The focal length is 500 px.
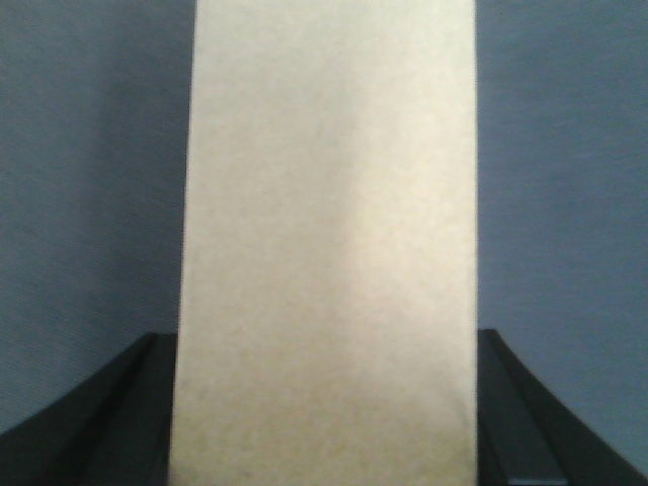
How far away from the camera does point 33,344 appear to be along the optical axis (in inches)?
8.90

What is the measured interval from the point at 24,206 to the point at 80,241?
0.099 feet

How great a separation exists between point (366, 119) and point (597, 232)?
0.759ft

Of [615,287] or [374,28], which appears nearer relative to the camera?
[374,28]

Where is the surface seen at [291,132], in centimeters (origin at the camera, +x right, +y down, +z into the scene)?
(-0.4, -1.6, 8.6)

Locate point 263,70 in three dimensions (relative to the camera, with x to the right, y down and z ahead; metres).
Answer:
(-0.009, -0.027, 0.088)

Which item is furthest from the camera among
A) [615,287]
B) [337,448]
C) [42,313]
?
[615,287]

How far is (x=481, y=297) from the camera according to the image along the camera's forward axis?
9.99 inches

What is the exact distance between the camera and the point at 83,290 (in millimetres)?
231

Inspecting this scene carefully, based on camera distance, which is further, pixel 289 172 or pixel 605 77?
pixel 605 77

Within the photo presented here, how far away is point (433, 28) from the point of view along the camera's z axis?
8.9 cm

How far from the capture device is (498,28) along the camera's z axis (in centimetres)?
27.4

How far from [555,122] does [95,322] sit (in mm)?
255

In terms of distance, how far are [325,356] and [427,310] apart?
1.8 centimetres

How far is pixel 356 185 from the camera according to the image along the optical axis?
8.3cm

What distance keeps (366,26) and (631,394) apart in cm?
26.0

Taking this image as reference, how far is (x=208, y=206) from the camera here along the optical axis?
0.281ft

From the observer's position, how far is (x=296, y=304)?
0.268 feet

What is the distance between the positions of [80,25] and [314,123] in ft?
0.70

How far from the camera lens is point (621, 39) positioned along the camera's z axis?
0.28 m

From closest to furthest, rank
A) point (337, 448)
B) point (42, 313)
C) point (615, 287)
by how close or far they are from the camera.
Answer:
point (337, 448) < point (42, 313) < point (615, 287)

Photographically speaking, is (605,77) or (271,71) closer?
(271,71)

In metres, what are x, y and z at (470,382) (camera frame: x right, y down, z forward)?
(0.025, 0.026, 0.081)
